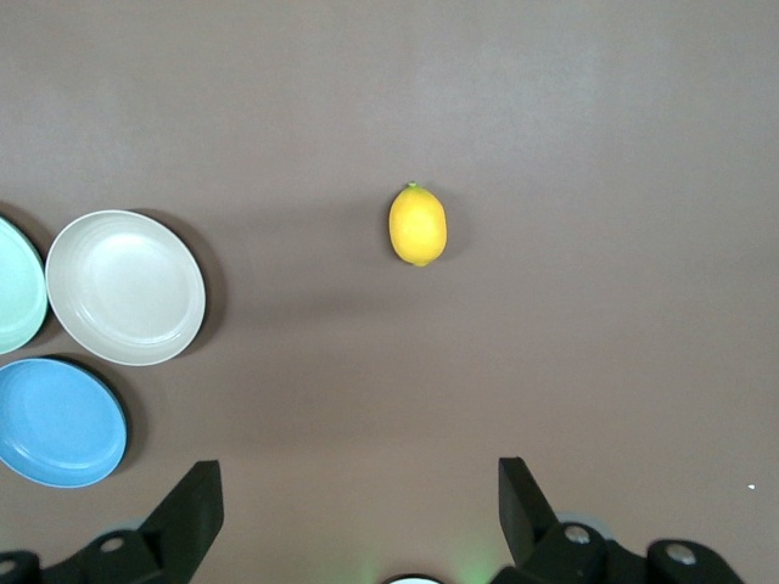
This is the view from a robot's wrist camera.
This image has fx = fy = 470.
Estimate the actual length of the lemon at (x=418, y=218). 8.9 cm
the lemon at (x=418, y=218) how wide 6.3 cm
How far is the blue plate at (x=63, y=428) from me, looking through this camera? 64.9 cm
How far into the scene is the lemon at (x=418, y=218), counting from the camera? 50.9 cm
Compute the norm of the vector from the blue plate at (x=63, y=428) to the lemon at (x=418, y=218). 57.2 cm
